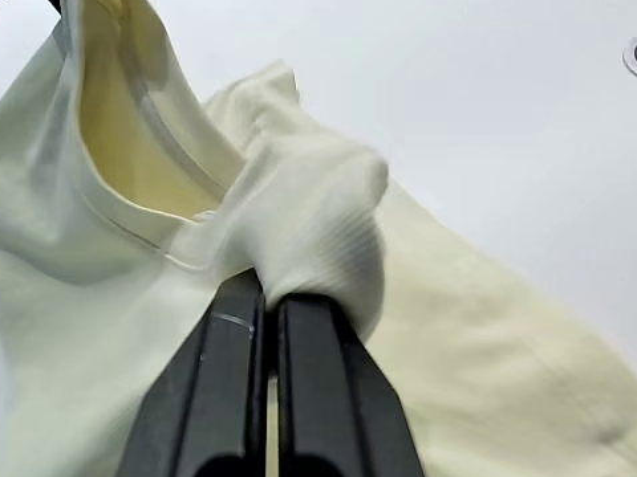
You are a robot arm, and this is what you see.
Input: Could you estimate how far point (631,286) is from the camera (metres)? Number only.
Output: 0.168
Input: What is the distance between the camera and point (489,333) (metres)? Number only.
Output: 0.164
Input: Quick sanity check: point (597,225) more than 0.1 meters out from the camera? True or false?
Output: true
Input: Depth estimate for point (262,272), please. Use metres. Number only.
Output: 0.076
